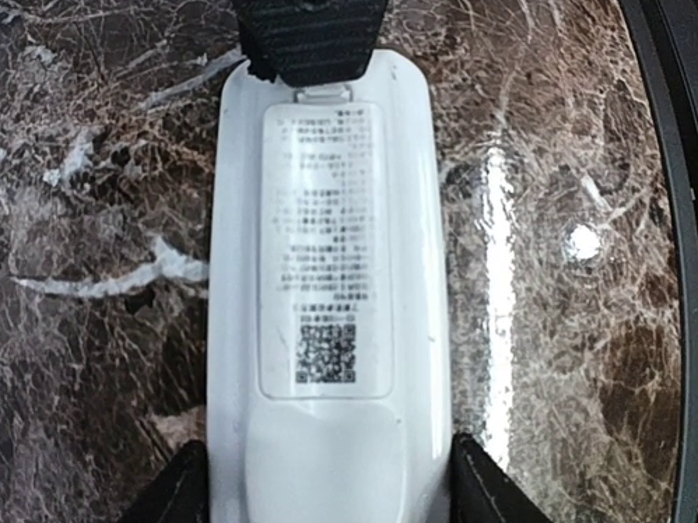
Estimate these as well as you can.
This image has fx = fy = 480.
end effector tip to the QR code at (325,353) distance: 30 millimetres
